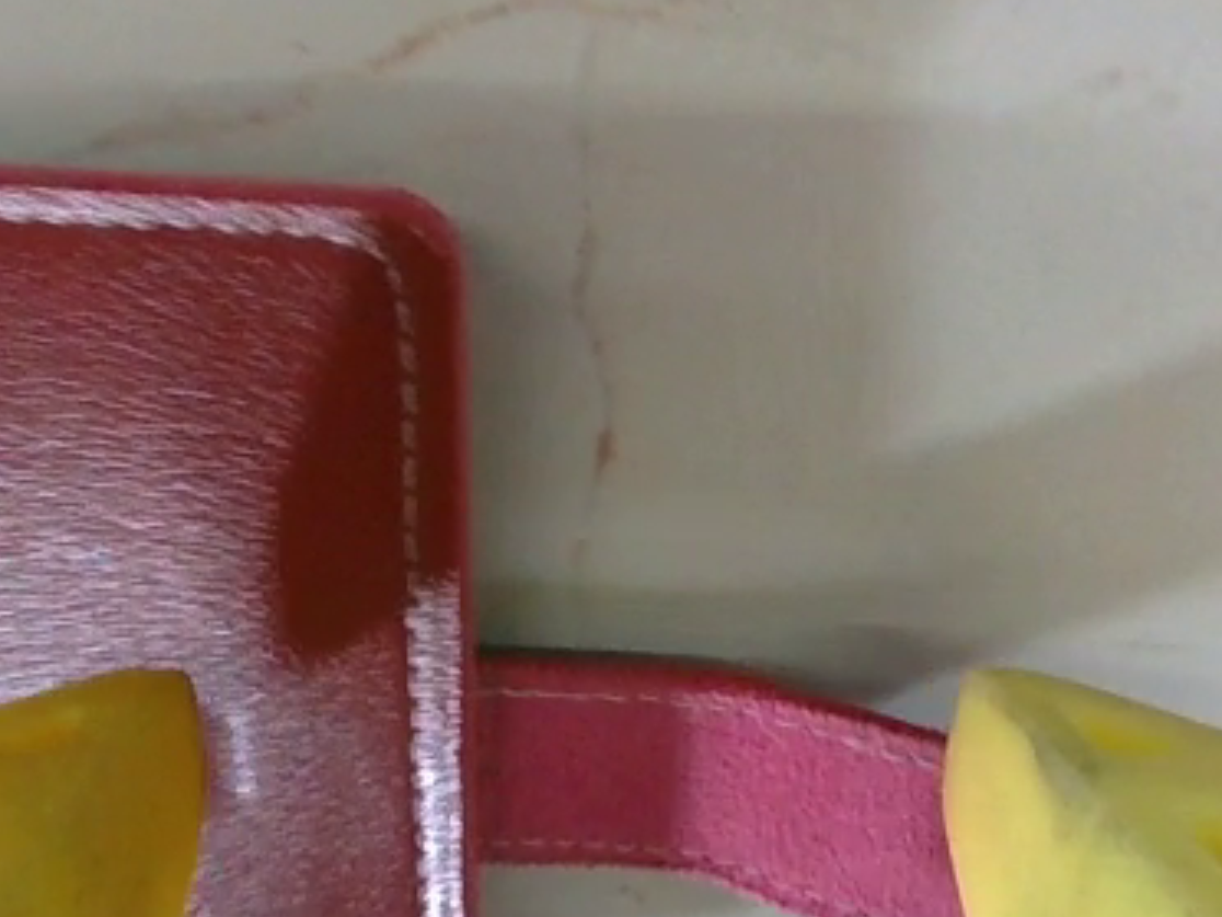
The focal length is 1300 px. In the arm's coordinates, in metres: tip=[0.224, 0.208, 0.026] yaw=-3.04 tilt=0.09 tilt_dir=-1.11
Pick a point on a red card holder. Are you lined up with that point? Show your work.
Red card holder: at (44, 425)
Going straight down, the gripper lands at: (581, 624)
Offset right in the image ≈ -0.040 m
Offset up in the image ≈ 0.020 m
Image right, in the arm's axes = (cos(yaw), sin(yaw)) = (cos(-3.04), sin(-3.04)) = (-0.995, -0.101)
Image up, in the arm's axes = (-sin(yaw), cos(yaw)) = (0.101, -0.995)
Move = offset right * image right + offset up * image up = -0.040 * (-0.995, -0.101) + 0.020 * (0.101, -0.995) = (0.042, -0.016) m
Target = tip + move = (0.224, 0.208) + (0.042, -0.016) = (0.266, 0.192) m
Distance to move = sqrt(0.042^2 + (-0.016)^2) = 0.045 m
Lined up (within 0.02 m)? 0.045 >= 0.02, so no
